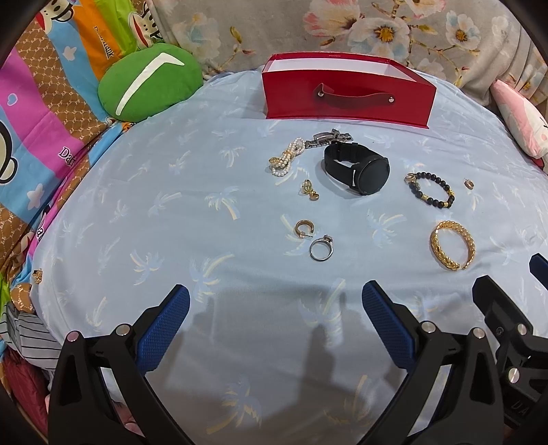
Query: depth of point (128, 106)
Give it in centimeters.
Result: approx. 44.9 centimeters
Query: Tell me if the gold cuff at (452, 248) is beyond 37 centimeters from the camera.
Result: no
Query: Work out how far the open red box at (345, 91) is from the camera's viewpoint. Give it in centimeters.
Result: approx. 29.2 centimeters
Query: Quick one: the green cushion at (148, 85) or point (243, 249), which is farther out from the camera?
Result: the green cushion at (148, 85)
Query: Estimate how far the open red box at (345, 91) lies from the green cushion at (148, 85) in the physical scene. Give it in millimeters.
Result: approx. 568 millimeters
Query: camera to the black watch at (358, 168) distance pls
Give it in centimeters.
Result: approx. 19.2 centimeters
